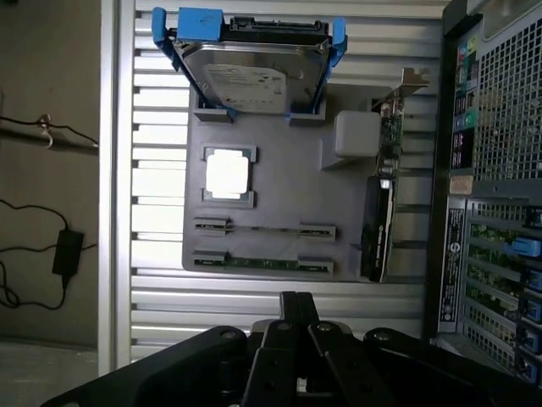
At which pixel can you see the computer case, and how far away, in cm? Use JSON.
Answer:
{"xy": [491, 170], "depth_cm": 27.1}

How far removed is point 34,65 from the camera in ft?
3.834

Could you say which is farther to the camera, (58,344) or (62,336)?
(62,336)

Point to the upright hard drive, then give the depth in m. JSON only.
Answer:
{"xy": [249, 72], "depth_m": 0.240}

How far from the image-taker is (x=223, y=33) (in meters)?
0.203

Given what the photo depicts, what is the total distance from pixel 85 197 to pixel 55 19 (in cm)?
63.4

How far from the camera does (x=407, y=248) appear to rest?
360 mm

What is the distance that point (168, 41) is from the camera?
207 millimetres

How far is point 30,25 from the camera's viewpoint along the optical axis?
1166 mm

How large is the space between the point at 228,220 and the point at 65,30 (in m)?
1.228

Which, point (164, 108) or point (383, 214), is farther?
point (164, 108)

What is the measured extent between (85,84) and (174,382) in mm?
1330

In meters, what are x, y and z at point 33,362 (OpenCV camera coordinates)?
(-0.752, 0.492, 1.046)

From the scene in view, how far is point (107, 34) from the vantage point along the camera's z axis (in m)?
0.356

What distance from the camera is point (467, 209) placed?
1.098 feet

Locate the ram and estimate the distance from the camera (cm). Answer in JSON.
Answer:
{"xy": [262, 264], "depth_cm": 35.6}

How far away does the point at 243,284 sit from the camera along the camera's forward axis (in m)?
0.365

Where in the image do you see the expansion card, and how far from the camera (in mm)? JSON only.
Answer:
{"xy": [379, 221], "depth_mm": 280}

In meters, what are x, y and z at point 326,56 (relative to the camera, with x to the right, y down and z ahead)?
(0.036, -0.097, 0.213)

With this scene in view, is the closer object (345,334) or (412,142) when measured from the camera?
(345,334)

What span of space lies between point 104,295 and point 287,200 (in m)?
0.228
